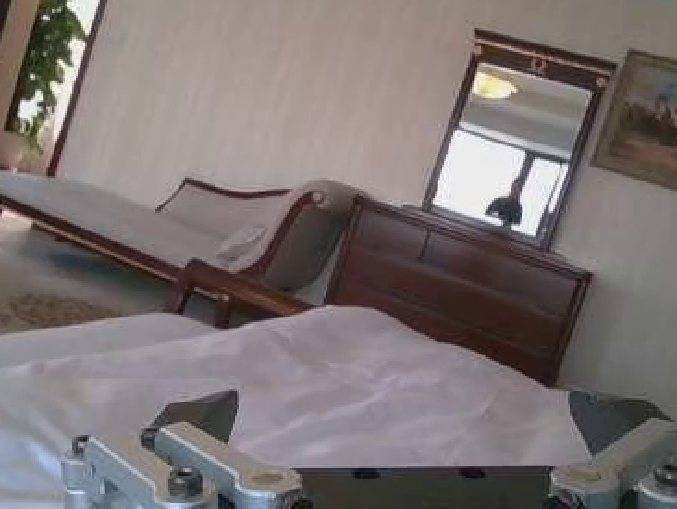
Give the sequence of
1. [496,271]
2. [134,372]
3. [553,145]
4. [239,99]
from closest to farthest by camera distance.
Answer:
[134,372] → [496,271] → [553,145] → [239,99]

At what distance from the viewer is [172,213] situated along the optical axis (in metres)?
4.152

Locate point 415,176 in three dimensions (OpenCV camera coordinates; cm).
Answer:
(40.7, -41.2, 384.6)

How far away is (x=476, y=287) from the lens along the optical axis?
3.286 meters

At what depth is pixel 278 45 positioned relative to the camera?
13.426 ft

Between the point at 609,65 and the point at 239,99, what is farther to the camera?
the point at 239,99

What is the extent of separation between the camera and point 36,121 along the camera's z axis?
487.2 cm

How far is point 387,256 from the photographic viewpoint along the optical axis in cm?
342.5

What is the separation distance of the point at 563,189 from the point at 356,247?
107.7 centimetres

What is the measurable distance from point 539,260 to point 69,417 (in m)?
2.704

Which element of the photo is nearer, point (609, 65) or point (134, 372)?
point (134, 372)

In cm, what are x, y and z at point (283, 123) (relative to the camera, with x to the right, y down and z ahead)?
(-30.4, -73.6, 408.2)

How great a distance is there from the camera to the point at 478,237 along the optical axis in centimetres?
328.6

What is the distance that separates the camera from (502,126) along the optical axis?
3677mm

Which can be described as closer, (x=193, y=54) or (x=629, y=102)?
(x=629, y=102)

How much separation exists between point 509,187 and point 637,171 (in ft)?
2.029

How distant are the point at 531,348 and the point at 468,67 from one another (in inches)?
58.01

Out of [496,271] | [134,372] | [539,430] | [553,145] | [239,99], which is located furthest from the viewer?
[239,99]

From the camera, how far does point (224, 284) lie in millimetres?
2072

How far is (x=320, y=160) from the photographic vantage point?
4.015 meters

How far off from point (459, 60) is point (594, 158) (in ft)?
2.823

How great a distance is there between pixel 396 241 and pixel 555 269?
2.404 feet

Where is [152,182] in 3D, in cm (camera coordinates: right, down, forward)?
(-109.8, -42.9, 434.9)
